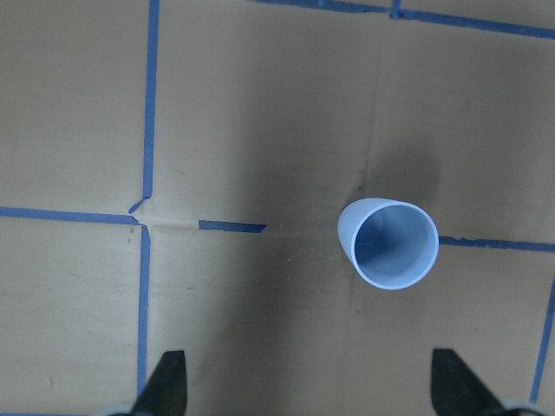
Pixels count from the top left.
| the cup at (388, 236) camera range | 44.0 centimeters |
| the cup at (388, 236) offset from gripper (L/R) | 10.6 centimeters to the right |
